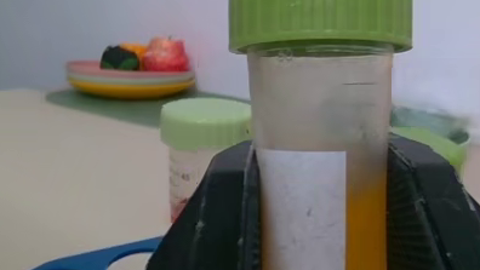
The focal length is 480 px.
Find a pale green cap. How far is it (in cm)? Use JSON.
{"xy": [312, 4], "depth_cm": 7.3}
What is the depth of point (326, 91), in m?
0.08
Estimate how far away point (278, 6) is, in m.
0.07
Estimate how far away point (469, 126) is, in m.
0.59
